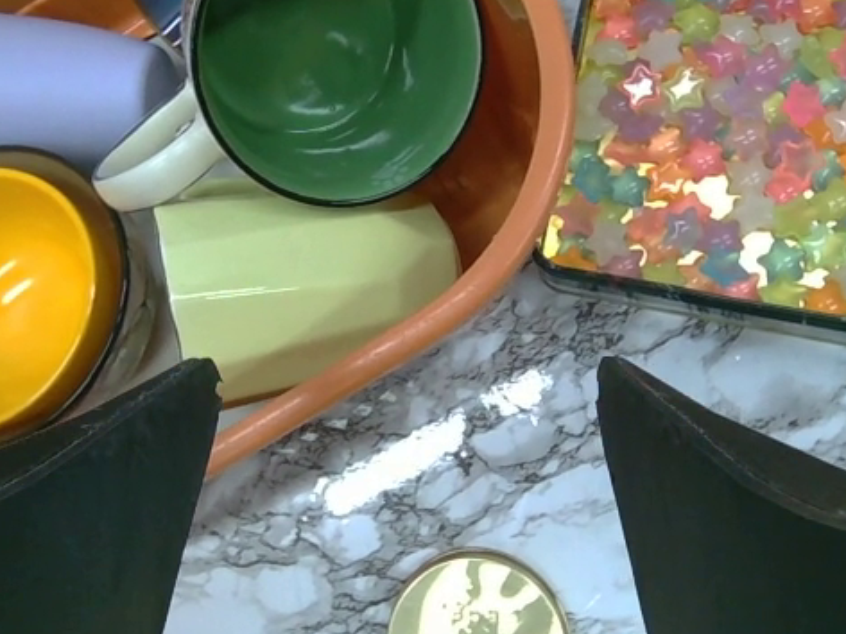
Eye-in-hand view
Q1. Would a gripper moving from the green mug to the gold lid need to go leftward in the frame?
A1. no

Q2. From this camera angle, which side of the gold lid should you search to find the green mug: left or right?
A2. left

